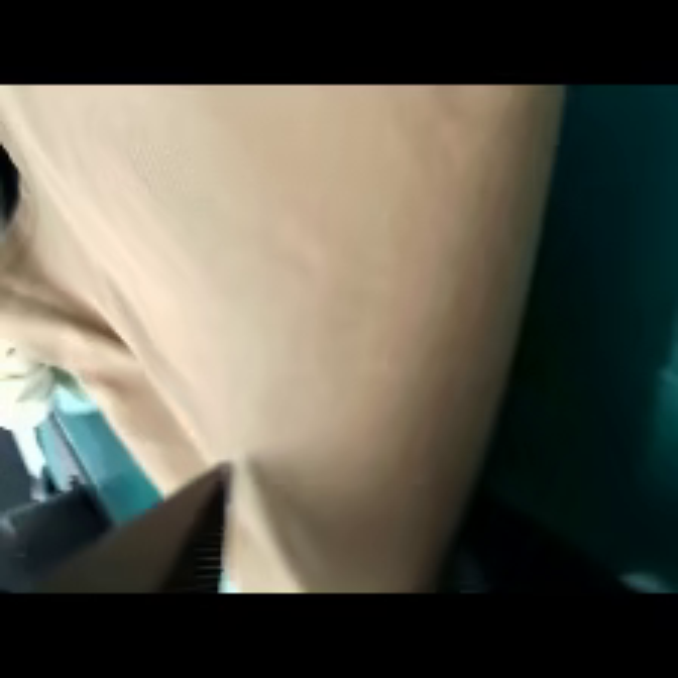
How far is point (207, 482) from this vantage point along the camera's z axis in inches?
6.03

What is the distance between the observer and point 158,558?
120mm

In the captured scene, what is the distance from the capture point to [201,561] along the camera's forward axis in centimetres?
14.0
